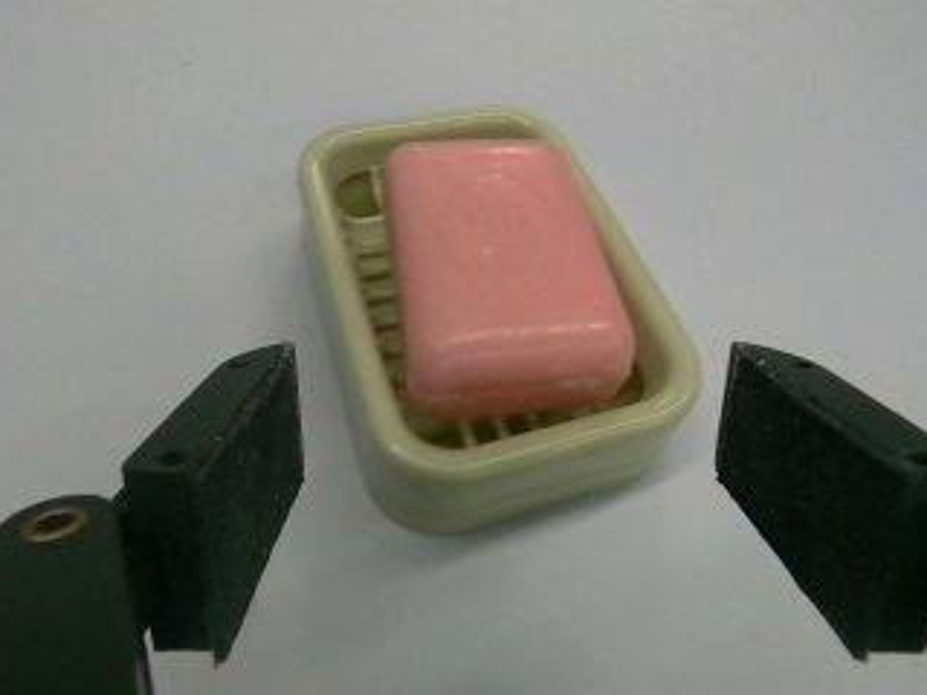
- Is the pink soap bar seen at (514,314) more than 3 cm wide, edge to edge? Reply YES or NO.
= YES
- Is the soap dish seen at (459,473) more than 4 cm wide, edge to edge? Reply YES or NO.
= YES
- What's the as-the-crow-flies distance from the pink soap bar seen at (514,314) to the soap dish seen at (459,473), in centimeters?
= 3.8
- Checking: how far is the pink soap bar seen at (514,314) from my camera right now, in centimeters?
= 14.5
